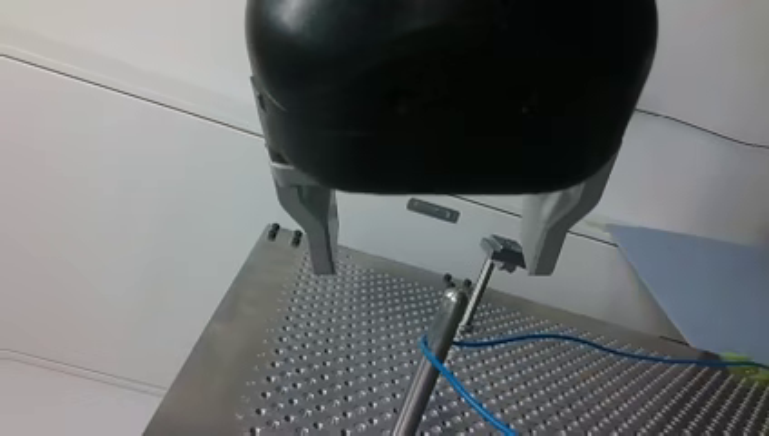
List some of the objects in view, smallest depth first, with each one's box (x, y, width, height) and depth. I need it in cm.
metal rod: [392, 289, 76, 147]; 25.6 cm
metal clamp: [459, 234, 67, 98]; 54.5 cm
metal rod: [459, 258, 36, 73]; 60.0 cm
light blue board: [609, 225, 160, 138]; 112.3 cm

